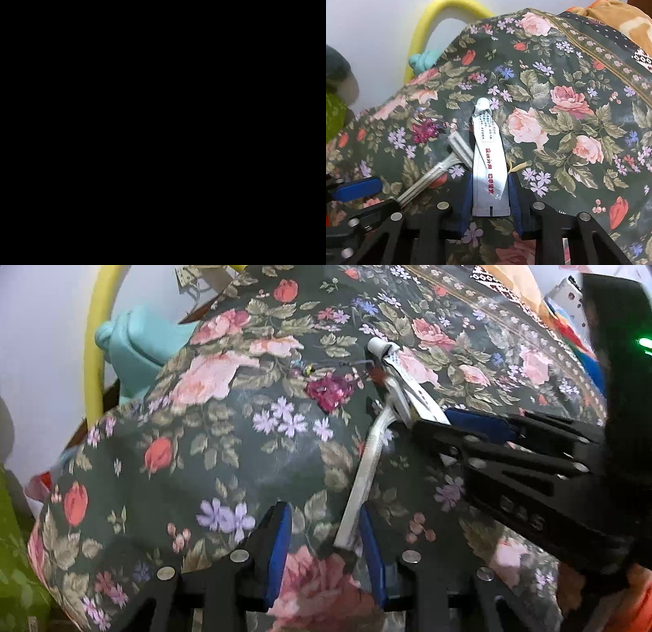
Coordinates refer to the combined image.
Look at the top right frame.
Input: Need depth of the spot at pixel column 512, row 30 from the camera. Report lengths in m.
Output: Approx. 0.198 m.
Input: Need depth of the spot at pixel column 434, row 189 from the camera. Report lengths in m.
Output: Approx. 0.127 m.
Input: Need depth of the spot at pixel column 449, row 142 from the camera. Report lengths in m.
Output: Approx. 0.130 m.
Input: Need depth of the flattened white tube located at column 489, row 163 from the camera. Report lengths in m.
Output: Approx. 0.119 m.
Input: Need depth of the spot at pixel column 387, row 116 from the camera. Report lengths in m.
Output: Approx. 0.150 m.
Input: Need depth of the spot at pixel column 582, row 160 from the camera. Report lengths in m.
Output: Approx. 0.118 m.
